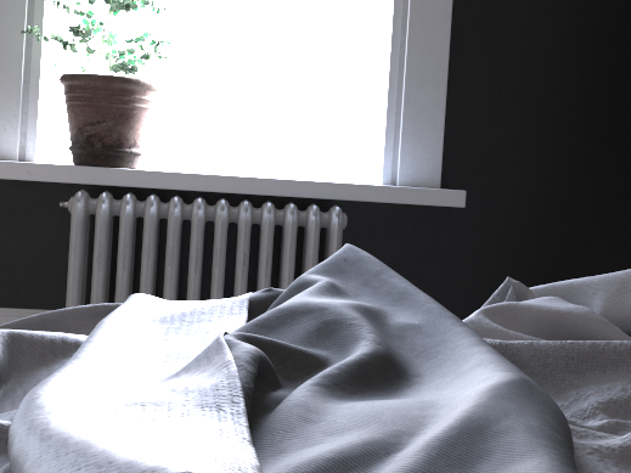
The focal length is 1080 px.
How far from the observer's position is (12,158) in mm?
4249

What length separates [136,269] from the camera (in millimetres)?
4448

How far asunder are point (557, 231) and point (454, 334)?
329cm

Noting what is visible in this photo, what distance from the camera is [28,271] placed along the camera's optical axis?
14.5 ft

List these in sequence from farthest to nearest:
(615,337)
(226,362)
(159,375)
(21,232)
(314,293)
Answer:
(21,232), (615,337), (314,293), (159,375), (226,362)

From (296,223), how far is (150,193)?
2.26 ft

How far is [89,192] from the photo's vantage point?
14.5 ft

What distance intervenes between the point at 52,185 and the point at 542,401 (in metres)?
3.65

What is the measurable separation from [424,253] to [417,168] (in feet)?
1.28

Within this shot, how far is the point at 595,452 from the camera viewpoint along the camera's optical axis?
1034mm

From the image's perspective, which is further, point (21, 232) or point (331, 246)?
point (21, 232)

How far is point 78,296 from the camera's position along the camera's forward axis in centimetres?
407

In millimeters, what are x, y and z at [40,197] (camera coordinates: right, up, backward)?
(-1090, 157, -4403)

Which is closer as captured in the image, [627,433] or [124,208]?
[627,433]

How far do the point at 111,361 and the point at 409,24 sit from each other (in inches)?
127

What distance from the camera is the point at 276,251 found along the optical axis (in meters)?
4.49

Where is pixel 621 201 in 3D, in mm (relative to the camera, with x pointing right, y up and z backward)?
(1330, 152, -4590)

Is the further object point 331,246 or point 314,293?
point 331,246

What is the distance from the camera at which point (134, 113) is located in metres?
4.14

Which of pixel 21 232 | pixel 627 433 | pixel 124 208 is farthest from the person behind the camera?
pixel 21 232

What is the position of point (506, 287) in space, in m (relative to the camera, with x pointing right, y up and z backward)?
(0.34, -0.09, -1.89)

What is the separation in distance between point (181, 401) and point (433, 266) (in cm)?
358

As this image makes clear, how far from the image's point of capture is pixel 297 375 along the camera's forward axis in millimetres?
1262
